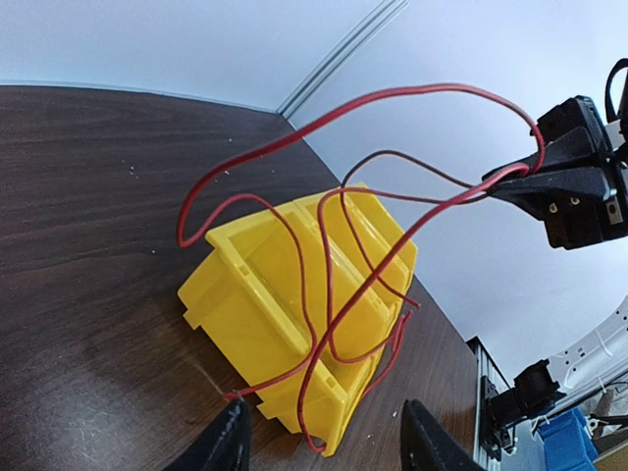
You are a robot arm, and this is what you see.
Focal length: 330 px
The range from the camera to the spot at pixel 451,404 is 0.446 metres.
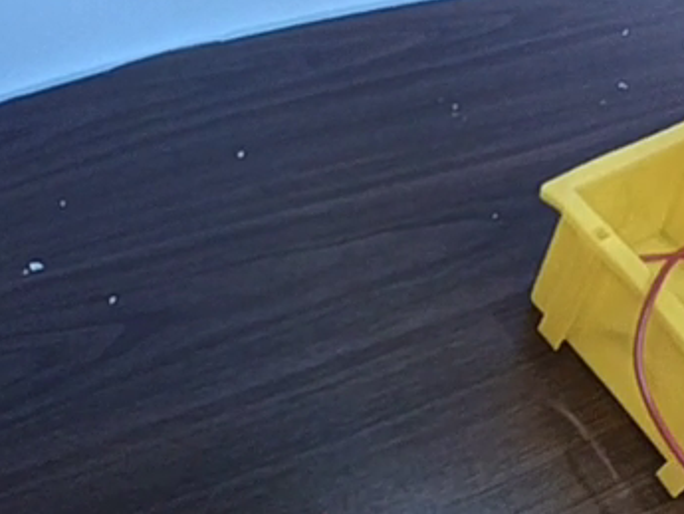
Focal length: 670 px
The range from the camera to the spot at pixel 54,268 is 0.337 metres.
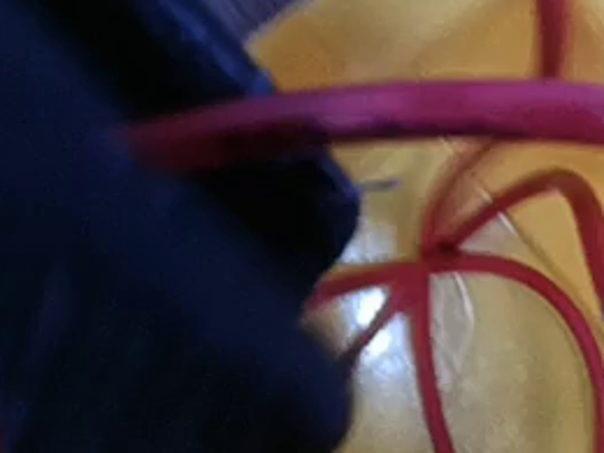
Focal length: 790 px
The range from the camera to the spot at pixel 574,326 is 0.142 metres.
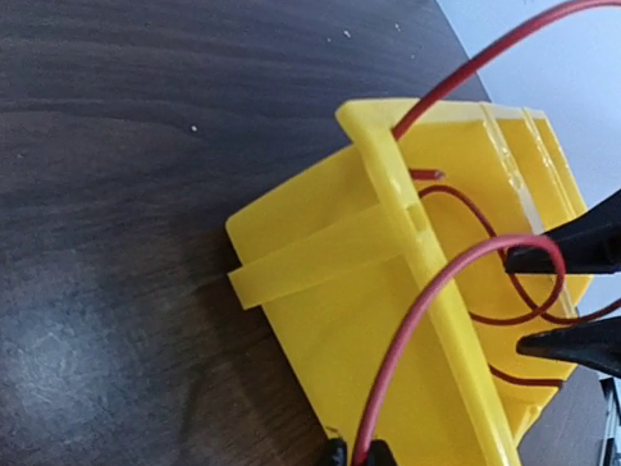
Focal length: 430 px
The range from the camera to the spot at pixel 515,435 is 0.179 metres.
